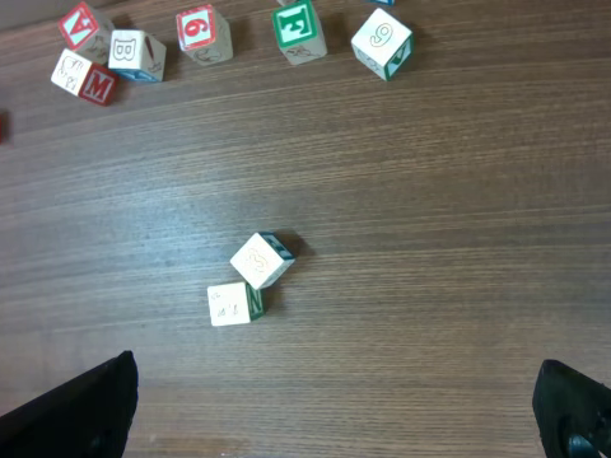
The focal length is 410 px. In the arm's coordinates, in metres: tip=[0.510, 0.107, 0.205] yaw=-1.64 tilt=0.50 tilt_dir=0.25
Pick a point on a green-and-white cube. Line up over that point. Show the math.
Green-and-white cube: pixel (295, 20)
Where the gripper would land: (387, 288)
Gap right in the image ≈ -0.062 m
Gap up in the image ≈ 0.190 m
Image right, in the arm's axes = (cos(yaw), sin(yaw)) = (cos(-1.64), sin(-1.64)) = (-0.069, -0.998)
Image up, in the arm's axes = (-sin(yaw), cos(yaw)) = (0.998, -0.069)
Move = gap right × image right + gap up × image up = -0.062 × (-0.069, -0.998) + 0.190 × (0.998, -0.069) = (0.194, 0.049) m
Goal = tip + move = (0.510, 0.107) + (0.194, 0.049) = (0.704, 0.156) m
Distance to move = √(0.194² + 0.049²) = 0.200 m
Lined up before moving (within 0.02 m)? 0.200 ≥ 0.02, so no
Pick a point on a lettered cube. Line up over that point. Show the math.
Lettered cube: pixel (205, 38)
Where the gripper would land: (387, 288)
Gap right in the image ≈ -0.132 m
Gap up in the image ≈ 0.184 m
Image right, in the arm's axes = (cos(yaw), sin(yaw)) = (cos(-1.64), sin(-1.64)) = (-0.069, -0.998)
Image up, in the arm's axes = (-sin(yaw), cos(yaw)) = (0.998, -0.069)
Move = gap right × image right + gap up × image up = -0.132 × (-0.069, -0.998) + 0.184 × (0.998, -0.069) = (0.193, 0.119) m
Goal = tip + move = (0.510, 0.107) + (0.193, 0.119) = (0.703, 0.226) m
Distance to move = √(0.193² + 0.119²) = 0.227 m
Lined up before moving (within 0.02 m)? 0.227 ≥ 0.02, so no
